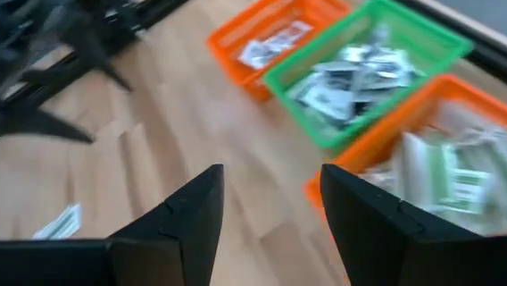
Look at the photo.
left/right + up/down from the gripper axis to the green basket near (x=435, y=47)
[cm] The sideways and vertical offset from the gripper's axis to the green basket near (x=435, y=47) is 15.7 centimeters to the right and 3.0 centimeters up.
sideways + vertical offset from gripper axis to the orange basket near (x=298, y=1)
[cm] It's 5.6 centimeters to the right and 7.5 centimeters up in the gripper's frame.
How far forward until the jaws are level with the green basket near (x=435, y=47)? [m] 0.172 meters.
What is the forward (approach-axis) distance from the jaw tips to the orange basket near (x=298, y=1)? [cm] 33.3 centimeters in the pointing direction.
